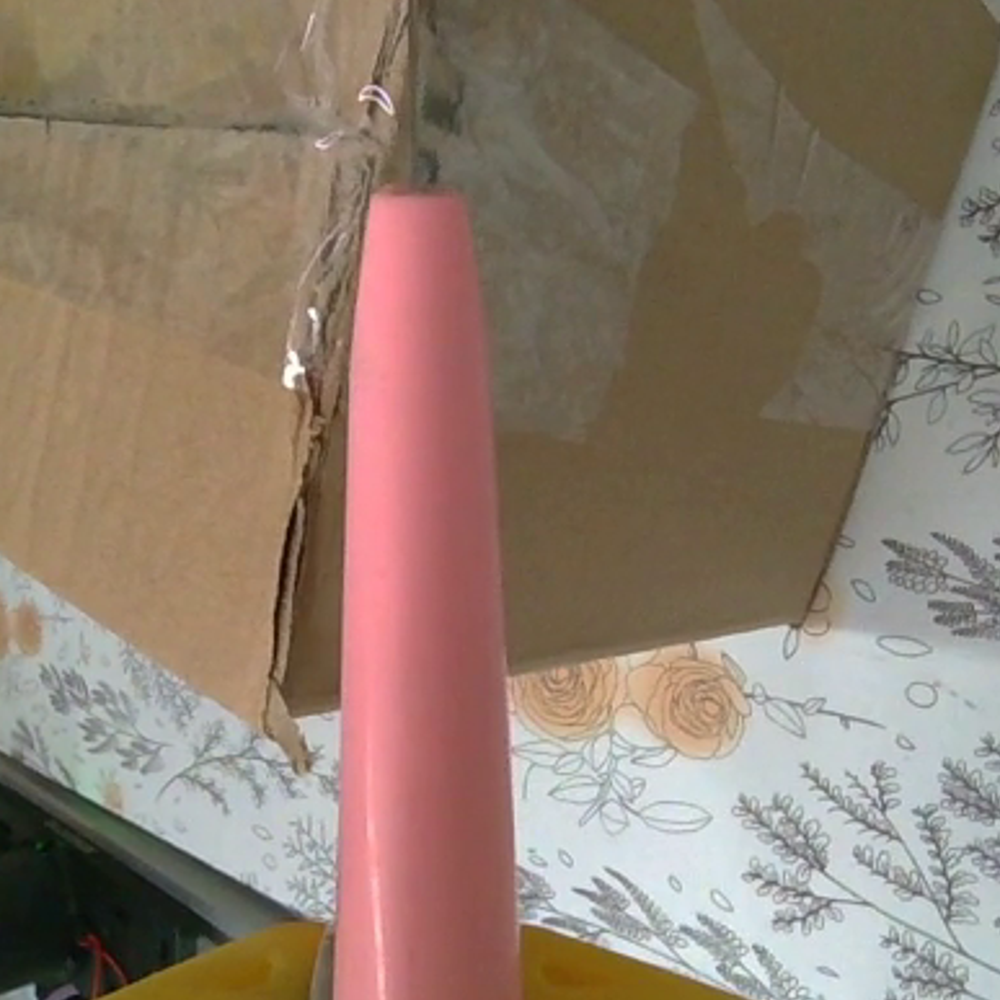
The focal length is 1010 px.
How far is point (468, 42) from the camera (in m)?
0.107
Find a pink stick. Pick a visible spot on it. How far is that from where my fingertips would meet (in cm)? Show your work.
Where the fingertips would meet: at (410, 975), depth ≈ 9.3 cm
Pink stick: at (427, 972), depth ≈ 6.3 cm
Forward = object depth - fingertip depth = 6.3 - 9.3 = -3.0 cm
Right of the fingertips ≈ 0.1 cm
Down from the fingertips ≈ -1.2 cm
Total distance = √(forward² + right² + down²) = √((-3.0)² + 0.1² + (-1.2)²) = 3.2 cm
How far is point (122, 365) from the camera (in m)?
0.136
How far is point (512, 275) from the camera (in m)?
0.126
